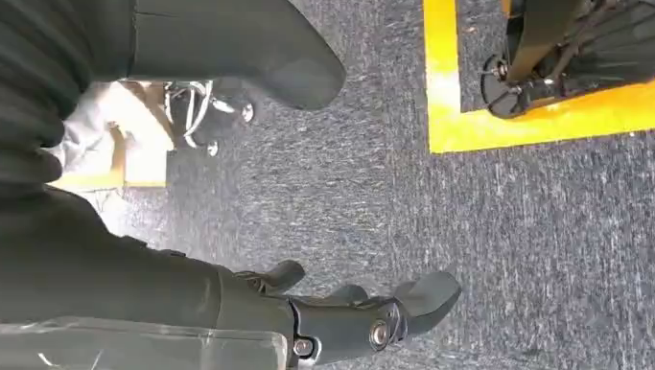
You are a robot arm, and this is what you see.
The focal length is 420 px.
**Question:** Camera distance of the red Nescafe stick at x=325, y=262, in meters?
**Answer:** This image doesn't seem to have a red Nescafe stick in it.

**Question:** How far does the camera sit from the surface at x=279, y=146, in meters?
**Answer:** Roughly 1.009 meters from the viewpoint.

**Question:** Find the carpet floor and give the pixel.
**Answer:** x=564, y=238

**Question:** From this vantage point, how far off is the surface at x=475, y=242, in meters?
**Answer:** Somewhere near 0.633 meters.

